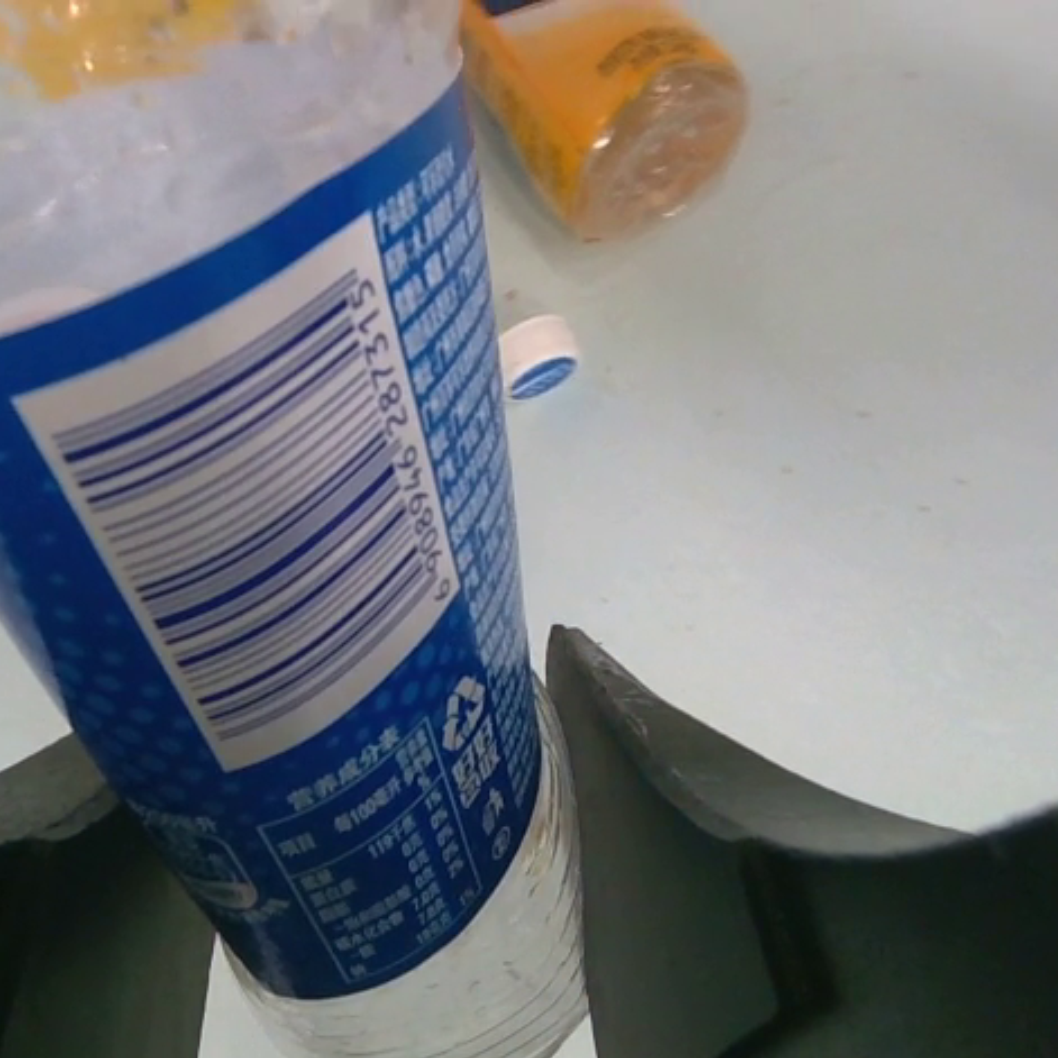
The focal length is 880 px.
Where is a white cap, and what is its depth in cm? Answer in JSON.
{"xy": [535, 349], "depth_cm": 29.2}
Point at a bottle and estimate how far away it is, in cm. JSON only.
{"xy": [147, 297], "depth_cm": 5.4}
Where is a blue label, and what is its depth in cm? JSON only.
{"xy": [221, 484], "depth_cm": 6.1}
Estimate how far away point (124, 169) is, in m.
0.05
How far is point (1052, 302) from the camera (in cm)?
24.6
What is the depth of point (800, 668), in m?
0.26
